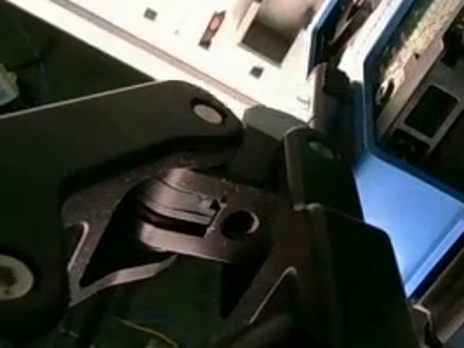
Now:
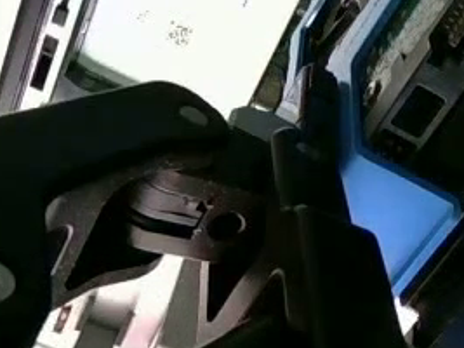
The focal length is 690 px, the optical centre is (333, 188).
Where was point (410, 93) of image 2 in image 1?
moved
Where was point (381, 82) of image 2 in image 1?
moved
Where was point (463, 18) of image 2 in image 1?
moved
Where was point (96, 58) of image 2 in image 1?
out of view
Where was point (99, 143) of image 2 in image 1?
on the gripper
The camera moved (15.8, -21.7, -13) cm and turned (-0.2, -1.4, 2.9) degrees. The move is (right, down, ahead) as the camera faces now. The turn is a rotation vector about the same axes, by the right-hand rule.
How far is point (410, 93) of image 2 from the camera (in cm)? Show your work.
Same point in image 1: it moved, so can't triangulate
Depth ≈ 13.3 cm
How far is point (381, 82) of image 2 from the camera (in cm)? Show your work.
Same point in image 1: it moved, so can't triangulate
Depth ≈ 14.6 cm
